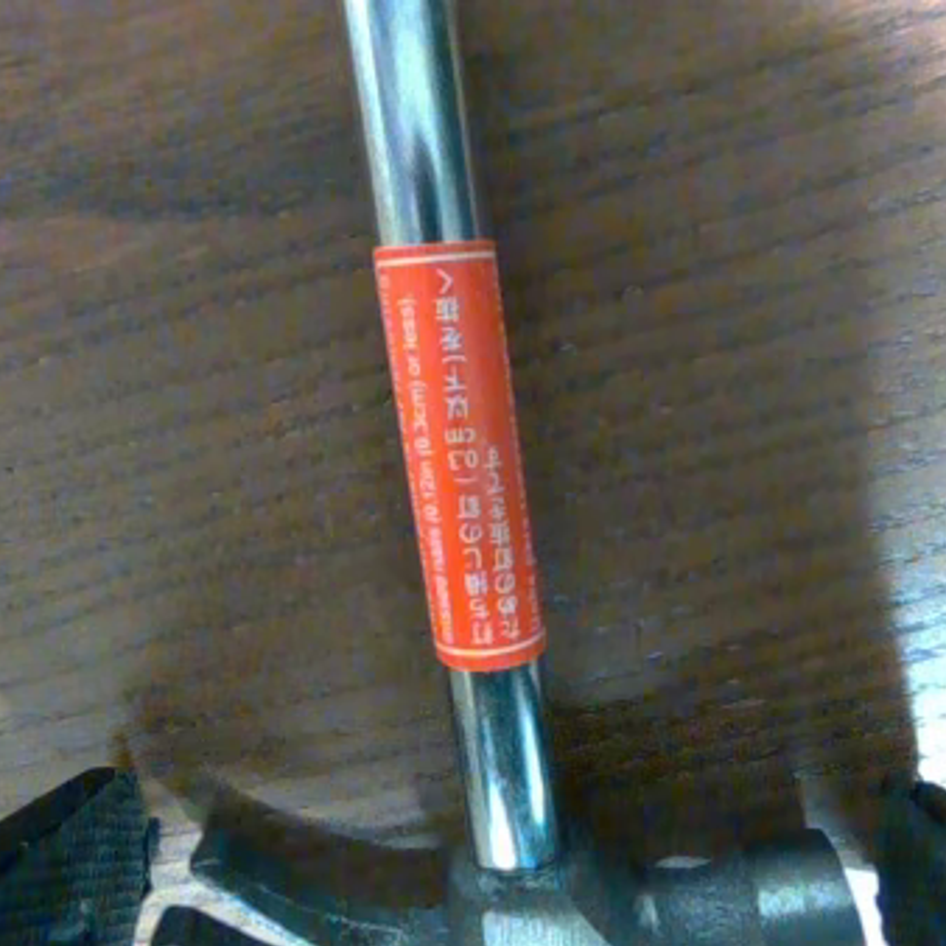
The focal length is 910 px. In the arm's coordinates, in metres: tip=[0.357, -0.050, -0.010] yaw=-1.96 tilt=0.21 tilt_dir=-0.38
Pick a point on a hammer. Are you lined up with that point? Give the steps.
Hammer: at (561, 925)
Where the gripper would land: (507, 826)
Offset right in the picture ≈ 0.005 m
Offset up in the picture ≈ -0.001 m
Picture right, in the arm's axes = (cos(yaw), sin(yaw)) = (cos(-1.96), sin(-1.96)) = (-0.379, -0.925)
Picture up, in the arm's axes = (-sin(yaw), cos(yaw)) = (0.925, -0.379)
Move = offset right · picture right + offset up · picture up = 0.005 · (-0.379, -0.925) + (-0.001) · (0.925, -0.379) = (-0.003, -0.004) m
New position = tip + move = (0.357, -0.050) + (-0.003, -0.004) = (0.354, -0.054) m
Distance to move = √((-0.003)² + (-0.004)²) = 0.005 m
Lined up (within 0.02 m)? 0.005 < 0.02, so yes
